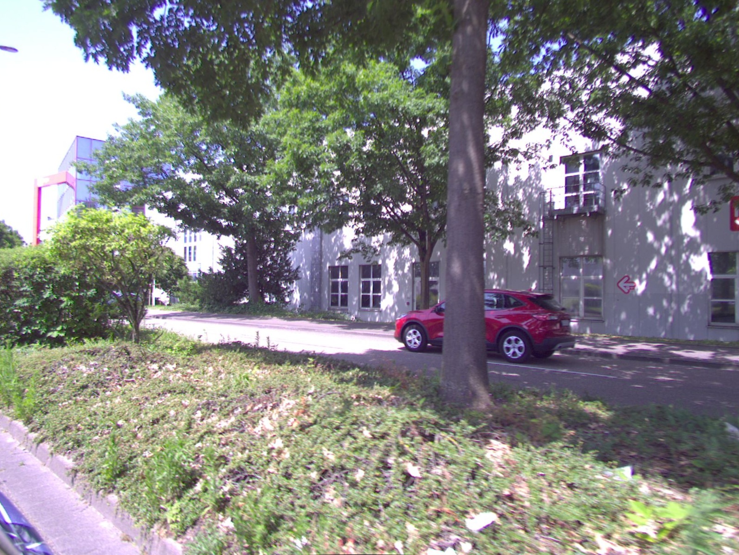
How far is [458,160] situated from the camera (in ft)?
14.1

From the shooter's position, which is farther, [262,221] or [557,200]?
[262,221]

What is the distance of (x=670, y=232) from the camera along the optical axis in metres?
20.3

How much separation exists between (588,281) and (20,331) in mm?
22147

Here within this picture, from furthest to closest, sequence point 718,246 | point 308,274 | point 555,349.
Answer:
point 308,274 > point 718,246 > point 555,349

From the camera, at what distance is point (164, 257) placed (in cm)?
759

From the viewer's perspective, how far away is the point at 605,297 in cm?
2182

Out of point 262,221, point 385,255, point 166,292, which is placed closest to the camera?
point 262,221

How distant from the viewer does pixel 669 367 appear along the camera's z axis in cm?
1034

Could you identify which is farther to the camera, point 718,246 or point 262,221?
point 262,221

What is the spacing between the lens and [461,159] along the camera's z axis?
423 centimetres

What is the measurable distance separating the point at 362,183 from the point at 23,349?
12.4 m

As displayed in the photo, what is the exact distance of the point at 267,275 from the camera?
106 ft

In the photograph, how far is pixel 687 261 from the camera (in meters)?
19.8

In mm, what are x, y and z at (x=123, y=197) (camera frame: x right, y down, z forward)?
(-13607, -4285, 25253)

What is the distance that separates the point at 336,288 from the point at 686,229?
77.9 feet

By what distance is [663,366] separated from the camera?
10.3m

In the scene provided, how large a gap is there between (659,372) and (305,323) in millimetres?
15742

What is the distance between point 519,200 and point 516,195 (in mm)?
299

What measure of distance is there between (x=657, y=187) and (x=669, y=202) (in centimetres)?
740

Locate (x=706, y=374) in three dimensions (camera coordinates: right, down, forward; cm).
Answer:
(680, 190, 940)

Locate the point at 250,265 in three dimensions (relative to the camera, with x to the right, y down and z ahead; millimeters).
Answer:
(-7235, -699, 27865)

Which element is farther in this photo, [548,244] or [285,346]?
[548,244]
